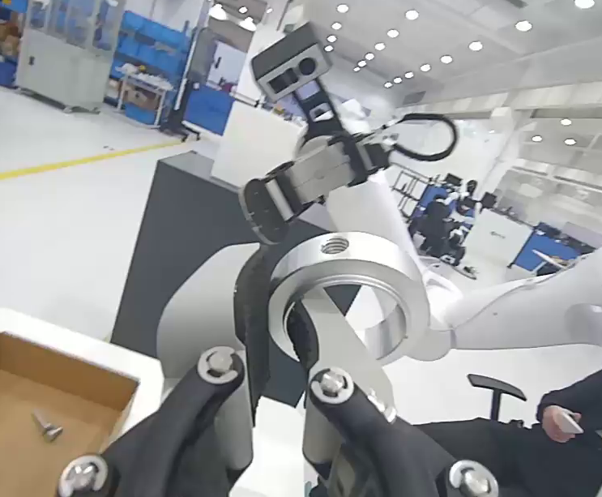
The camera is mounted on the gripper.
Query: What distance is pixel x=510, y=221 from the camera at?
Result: 22.3 feet
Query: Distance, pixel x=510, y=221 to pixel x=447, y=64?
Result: 9.9 feet
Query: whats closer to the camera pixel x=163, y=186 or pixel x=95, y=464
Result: pixel x=95, y=464
